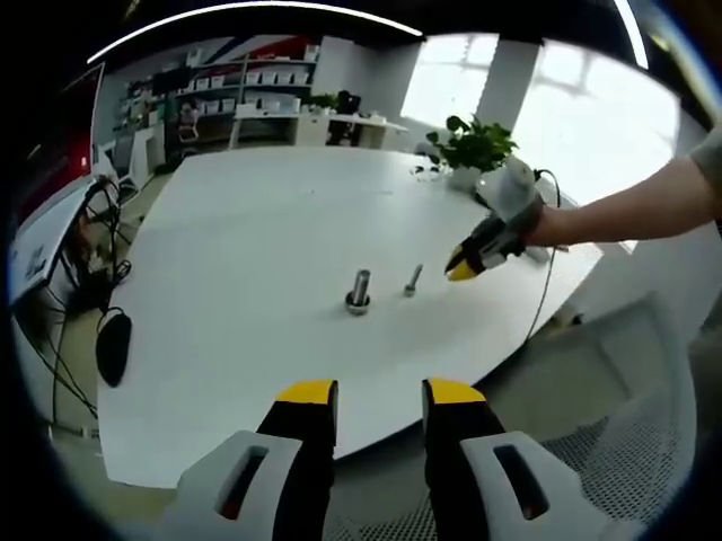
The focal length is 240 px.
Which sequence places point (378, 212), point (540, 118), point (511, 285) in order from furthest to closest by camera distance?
point (540, 118) → point (378, 212) → point (511, 285)

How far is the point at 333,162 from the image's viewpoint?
0.883m

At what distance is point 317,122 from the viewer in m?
2.478

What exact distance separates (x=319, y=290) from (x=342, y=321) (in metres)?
0.067

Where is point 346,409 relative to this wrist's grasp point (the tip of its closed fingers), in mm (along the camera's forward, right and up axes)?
(114, -30, -101)

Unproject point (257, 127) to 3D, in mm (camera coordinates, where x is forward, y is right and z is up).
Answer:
(3567, -2281, 2851)

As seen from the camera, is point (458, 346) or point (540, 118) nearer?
point (458, 346)

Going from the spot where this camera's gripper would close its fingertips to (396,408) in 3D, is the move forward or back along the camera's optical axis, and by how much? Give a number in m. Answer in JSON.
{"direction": "forward", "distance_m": 0.126}

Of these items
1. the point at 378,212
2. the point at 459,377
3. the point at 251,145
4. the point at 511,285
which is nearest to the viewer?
the point at 459,377

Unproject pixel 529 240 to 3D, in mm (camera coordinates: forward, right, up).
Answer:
(273, 208, 47)

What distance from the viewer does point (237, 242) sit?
1.319 ft

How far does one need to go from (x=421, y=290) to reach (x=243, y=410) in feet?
1.104

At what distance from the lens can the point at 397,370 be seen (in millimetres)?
290

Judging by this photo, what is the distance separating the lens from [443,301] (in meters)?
0.409

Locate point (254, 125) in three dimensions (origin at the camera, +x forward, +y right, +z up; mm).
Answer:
(3507, -2338, 2884)

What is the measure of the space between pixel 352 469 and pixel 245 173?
2.736 feet

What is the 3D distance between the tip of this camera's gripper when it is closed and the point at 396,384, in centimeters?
17.6

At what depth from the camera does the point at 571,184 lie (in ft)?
6.717

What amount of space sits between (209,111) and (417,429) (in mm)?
5439

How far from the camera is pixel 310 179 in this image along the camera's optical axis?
698 millimetres

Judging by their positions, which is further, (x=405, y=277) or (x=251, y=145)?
(x=251, y=145)

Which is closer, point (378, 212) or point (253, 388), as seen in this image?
point (253, 388)

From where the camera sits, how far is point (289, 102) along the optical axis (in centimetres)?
246.2

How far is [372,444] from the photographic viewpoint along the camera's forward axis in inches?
8.38

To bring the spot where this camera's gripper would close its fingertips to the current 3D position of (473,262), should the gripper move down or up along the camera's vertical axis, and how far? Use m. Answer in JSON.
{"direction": "up", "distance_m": 0.069}

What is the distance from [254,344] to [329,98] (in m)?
3.416

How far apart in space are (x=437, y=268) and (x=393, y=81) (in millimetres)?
5083
